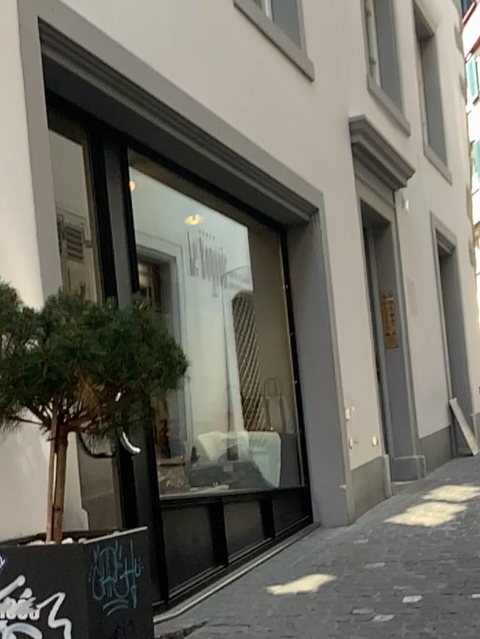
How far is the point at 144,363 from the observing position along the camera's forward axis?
3.52m

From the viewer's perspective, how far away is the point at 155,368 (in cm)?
354

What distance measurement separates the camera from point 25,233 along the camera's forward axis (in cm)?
414

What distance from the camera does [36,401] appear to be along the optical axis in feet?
11.5
